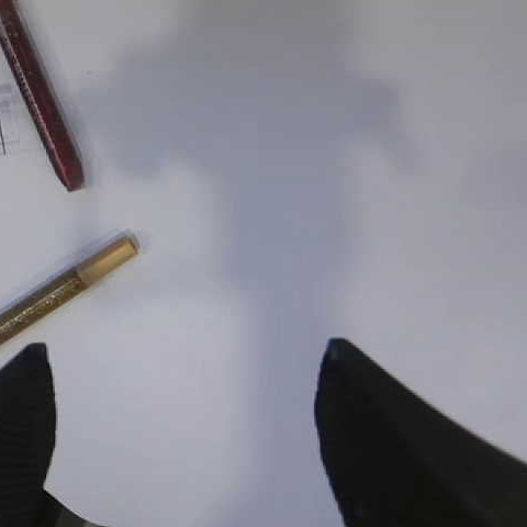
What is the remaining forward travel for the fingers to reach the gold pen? About 15.2 cm along the axis.
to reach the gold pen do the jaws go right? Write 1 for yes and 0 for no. 0
